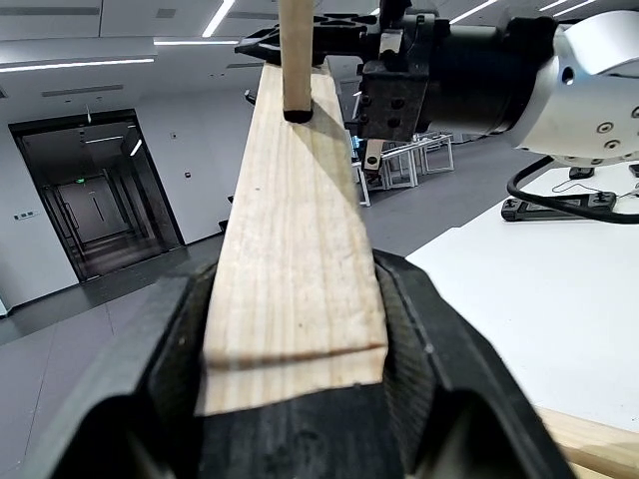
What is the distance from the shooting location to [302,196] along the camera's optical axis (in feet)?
0.31

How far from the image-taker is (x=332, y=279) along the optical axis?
7.6 cm

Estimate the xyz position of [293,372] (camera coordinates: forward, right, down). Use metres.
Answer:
(0.063, -0.004, 0.026)

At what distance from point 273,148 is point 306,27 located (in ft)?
0.12

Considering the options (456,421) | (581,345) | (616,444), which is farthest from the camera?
(581,345)

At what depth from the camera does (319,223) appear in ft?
0.29

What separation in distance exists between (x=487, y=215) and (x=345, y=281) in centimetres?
86.6

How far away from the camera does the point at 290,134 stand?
10.9 cm

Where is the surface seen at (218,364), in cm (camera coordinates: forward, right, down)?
(6.3, -2.0, 2.4)

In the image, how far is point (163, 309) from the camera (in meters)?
0.06

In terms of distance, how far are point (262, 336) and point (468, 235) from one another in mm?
778

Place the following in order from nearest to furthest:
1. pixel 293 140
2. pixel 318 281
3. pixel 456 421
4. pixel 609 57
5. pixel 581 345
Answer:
pixel 456 421
pixel 318 281
pixel 293 140
pixel 609 57
pixel 581 345

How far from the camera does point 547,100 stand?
0.524ft

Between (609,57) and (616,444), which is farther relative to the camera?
(616,444)

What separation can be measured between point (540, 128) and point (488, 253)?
52.3cm

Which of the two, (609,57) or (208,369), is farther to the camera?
(609,57)

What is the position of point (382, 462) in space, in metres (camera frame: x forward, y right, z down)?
(0.052, 0.012, 0.037)

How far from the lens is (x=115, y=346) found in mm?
56

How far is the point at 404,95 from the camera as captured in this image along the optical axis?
0.15 metres

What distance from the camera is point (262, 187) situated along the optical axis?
0.10m

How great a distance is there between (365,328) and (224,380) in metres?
0.03

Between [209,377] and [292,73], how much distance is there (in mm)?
94
